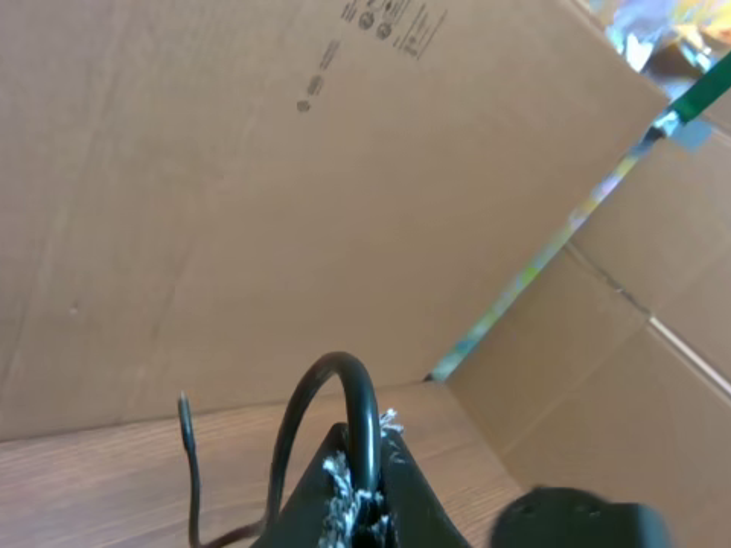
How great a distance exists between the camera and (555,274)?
3.320 ft

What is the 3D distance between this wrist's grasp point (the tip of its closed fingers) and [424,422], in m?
1.00

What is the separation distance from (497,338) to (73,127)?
92.0cm

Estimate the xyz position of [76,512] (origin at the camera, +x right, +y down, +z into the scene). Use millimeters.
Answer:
(-346, 286, 593)

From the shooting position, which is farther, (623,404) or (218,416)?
(623,404)

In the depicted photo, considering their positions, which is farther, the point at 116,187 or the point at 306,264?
the point at 306,264

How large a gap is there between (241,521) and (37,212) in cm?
47.9

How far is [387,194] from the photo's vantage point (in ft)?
2.17

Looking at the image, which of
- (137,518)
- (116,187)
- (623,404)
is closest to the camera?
(116,187)

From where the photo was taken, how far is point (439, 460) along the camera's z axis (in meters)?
0.98

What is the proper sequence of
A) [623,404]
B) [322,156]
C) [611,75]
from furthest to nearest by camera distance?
[623,404] → [611,75] → [322,156]

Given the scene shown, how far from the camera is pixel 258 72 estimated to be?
46.3 cm

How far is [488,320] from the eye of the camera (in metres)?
1.10

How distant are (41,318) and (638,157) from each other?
3.158ft

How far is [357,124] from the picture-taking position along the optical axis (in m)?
0.56

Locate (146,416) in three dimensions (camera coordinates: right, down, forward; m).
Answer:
(-0.320, 0.209, 0.726)

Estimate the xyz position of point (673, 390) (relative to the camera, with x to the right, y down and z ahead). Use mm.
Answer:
(526, 199, 830)

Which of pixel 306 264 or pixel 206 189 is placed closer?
pixel 206 189

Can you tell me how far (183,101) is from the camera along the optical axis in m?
0.45

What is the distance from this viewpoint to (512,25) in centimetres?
56.7

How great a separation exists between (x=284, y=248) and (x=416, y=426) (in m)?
0.56

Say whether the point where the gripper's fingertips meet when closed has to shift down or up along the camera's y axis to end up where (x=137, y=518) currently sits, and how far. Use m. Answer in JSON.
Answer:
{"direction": "down", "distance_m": 0.273}

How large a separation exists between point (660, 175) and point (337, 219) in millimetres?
612

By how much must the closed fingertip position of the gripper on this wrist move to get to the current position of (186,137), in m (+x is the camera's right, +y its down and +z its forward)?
(-0.170, -0.164, 0.377)

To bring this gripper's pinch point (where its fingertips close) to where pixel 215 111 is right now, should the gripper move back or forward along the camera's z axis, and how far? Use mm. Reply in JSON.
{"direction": "forward", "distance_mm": 374}

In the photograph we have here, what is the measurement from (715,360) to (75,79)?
0.94 meters

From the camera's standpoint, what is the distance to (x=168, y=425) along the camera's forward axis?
74.3 centimetres
